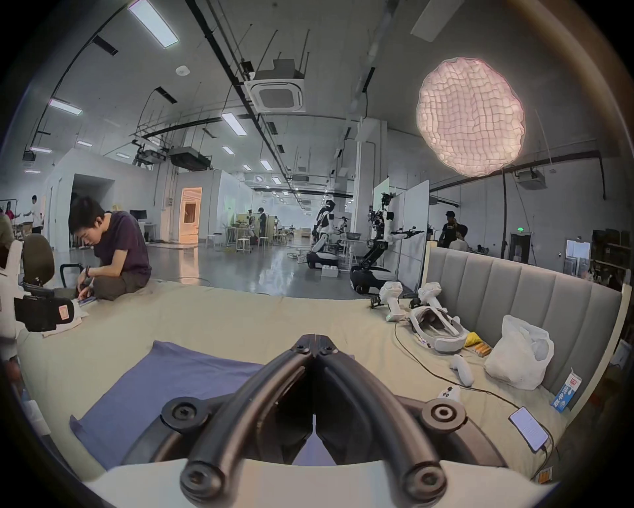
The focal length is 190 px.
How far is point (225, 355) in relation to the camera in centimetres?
46.5

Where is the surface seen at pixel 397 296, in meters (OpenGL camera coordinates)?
(0.403, -0.211, -0.870)

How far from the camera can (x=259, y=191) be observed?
6957 millimetres

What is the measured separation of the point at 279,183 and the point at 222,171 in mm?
2363

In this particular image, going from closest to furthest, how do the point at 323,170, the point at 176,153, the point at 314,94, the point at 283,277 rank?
the point at 283,277 < the point at 314,94 < the point at 176,153 < the point at 323,170

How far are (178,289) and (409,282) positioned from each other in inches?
120.20

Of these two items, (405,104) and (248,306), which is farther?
(405,104)

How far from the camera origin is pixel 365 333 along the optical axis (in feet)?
2.260

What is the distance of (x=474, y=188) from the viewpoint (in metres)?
5.662

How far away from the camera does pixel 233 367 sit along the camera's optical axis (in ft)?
1.382

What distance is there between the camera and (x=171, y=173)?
5.493 meters

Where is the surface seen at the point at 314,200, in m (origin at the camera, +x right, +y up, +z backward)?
(-0.092, 2.060, -7.069)

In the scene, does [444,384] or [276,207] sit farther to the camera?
[276,207]

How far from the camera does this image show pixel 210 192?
6079 mm

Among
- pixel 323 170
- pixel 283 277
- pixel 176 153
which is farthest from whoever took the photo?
pixel 323 170

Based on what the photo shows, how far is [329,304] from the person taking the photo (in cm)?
98.3

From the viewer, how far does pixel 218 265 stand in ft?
11.963

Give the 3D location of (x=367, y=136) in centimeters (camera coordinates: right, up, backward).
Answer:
(129.4, 305.8, -415.6)

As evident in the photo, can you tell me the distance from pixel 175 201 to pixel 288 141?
512.1 cm

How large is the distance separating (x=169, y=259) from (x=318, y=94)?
5.885 metres

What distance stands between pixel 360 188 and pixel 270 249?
3.596m

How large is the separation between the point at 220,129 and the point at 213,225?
141.45 inches

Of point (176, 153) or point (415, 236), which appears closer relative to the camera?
point (415, 236)
